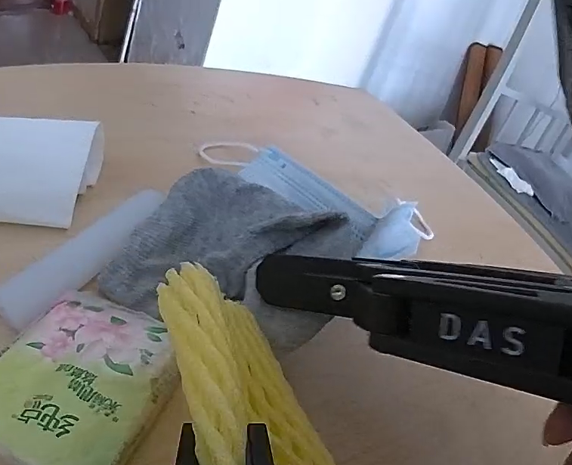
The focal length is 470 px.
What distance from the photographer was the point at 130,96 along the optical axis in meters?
0.35

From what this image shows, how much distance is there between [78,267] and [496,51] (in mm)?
2527

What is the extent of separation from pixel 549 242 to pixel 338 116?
1.12 meters

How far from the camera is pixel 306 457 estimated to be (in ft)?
0.38

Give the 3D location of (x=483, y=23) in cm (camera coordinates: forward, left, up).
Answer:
(206.1, -102.0, 109.4)

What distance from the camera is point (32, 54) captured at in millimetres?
2284

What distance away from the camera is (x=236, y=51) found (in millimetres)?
1569

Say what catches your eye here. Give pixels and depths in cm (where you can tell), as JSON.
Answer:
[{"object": "white foam strip", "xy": [75, 263], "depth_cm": 18.3}, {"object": "floral tissue pack", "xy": [66, 388], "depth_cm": 12.8}, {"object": "yellow foam fruit net", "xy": [218, 351]}]

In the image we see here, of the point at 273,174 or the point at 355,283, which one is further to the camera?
the point at 273,174

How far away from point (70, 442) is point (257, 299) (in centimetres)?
8.5

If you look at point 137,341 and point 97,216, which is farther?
point 97,216

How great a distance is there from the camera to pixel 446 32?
1990 mm

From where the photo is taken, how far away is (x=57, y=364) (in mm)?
135

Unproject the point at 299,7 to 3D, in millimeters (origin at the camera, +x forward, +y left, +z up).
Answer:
(1567, -73, 830)

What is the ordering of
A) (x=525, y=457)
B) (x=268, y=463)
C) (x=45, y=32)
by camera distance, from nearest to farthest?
(x=268, y=463) < (x=525, y=457) < (x=45, y=32)

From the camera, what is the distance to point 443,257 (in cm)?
31.4

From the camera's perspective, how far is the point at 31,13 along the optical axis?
9.780ft

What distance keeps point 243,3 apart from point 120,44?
150.1 cm
